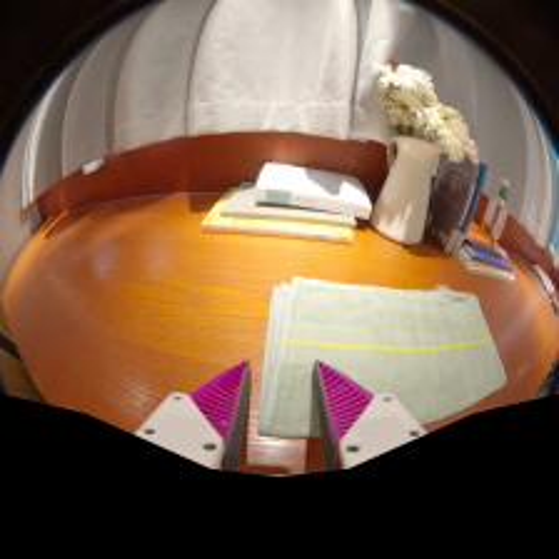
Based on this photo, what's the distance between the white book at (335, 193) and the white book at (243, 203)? 18.4 centimeters
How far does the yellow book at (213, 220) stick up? 1.9 centimeters
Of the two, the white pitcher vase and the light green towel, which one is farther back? the white pitcher vase
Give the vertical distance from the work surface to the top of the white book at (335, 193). 8.3 centimeters
